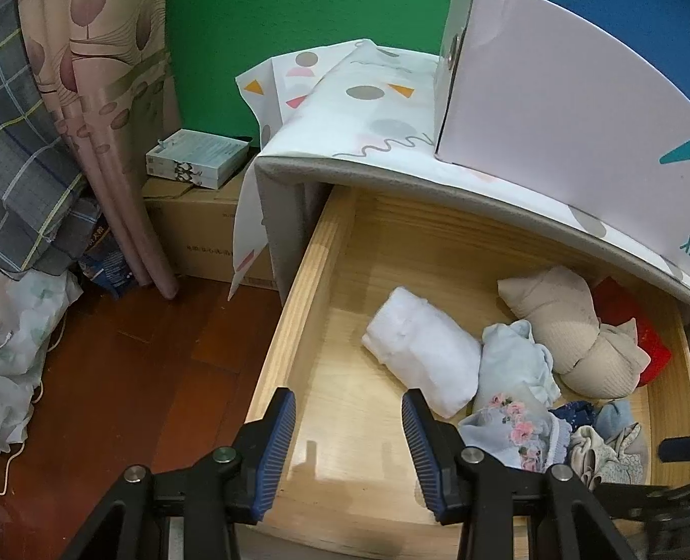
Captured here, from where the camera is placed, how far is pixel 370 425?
0.676 ft

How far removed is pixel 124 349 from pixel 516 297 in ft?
2.333

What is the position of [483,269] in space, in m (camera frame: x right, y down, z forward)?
(0.142, -0.013, 0.299)

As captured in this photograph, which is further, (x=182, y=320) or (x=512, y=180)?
(x=182, y=320)

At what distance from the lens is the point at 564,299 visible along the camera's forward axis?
0.212 metres

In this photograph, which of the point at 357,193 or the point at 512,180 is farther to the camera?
the point at 357,193

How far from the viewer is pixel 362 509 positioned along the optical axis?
16.9cm

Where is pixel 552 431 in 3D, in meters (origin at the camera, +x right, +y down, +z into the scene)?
(0.131, 0.091, 0.145)

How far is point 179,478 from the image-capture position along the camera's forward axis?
6.3 cm

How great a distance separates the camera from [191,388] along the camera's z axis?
510mm

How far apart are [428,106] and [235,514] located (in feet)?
0.894

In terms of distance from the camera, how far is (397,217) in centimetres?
31.7

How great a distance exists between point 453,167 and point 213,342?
551 mm

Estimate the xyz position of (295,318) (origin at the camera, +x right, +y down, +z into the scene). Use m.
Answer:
(-0.028, 0.022, 0.175)

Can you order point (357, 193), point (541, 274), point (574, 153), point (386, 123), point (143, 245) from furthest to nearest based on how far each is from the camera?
point (143, 245)
point (357, 193)
point (541, 274)
point (386, 123)
point (574, 153)

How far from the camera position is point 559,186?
15.1 centimetres

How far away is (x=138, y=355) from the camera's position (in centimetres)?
53.7

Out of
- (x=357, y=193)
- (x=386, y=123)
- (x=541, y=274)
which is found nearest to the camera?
(x=386, y=123)

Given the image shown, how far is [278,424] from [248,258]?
0.728 ft

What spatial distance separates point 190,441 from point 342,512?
41.3 centimetres

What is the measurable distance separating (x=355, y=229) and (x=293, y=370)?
187 mm

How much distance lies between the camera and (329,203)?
0.238 m

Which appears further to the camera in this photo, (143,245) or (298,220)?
(143,245)
